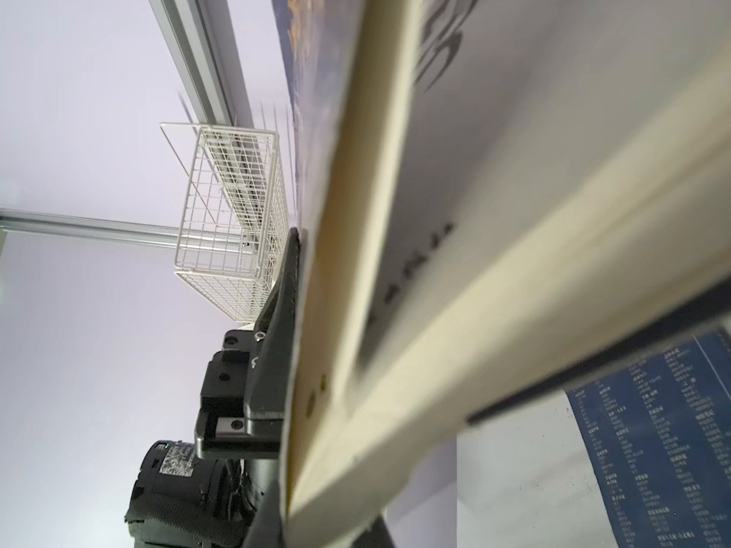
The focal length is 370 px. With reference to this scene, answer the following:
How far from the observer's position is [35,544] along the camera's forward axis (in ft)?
1.83

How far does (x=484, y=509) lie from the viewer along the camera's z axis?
54.6 centimetres

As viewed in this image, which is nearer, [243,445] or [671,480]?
[243,445]

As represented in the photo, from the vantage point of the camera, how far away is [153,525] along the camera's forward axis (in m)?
0.20

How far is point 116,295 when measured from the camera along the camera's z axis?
675 millimetres

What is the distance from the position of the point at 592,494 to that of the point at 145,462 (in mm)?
377

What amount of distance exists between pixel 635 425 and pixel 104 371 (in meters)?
0.78

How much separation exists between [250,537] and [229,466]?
0.610 feet

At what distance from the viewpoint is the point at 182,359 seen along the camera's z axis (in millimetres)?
668

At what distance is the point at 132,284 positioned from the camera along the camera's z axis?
685 millimetres

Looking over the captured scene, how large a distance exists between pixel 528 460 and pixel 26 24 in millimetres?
649

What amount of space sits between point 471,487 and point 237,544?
18.36 inches

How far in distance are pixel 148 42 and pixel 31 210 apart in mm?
579

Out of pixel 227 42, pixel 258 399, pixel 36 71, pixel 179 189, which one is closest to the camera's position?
pixel 258 399

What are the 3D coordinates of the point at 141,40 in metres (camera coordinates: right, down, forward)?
(-0.195, -0.190, 0.300)

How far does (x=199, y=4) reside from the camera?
0.26 m

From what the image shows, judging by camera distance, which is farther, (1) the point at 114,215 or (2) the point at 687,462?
(1) the point at 114,215

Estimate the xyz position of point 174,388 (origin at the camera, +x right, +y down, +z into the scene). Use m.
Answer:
(-0.367, 0.205, 0.653)

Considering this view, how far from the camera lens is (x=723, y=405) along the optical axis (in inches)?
9.99

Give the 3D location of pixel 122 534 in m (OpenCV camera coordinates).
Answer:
(-0.429, 0.432, 0.585)

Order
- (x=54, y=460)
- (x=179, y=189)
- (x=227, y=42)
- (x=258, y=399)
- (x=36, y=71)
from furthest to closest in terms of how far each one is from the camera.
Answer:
(x=54, y=460), (x=179, y=189), (x=36, y=71), (x=227, y=42), (x=258, y=399)

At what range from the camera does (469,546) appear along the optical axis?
1.886ft

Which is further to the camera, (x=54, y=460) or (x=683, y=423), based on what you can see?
(x=54, y=460)
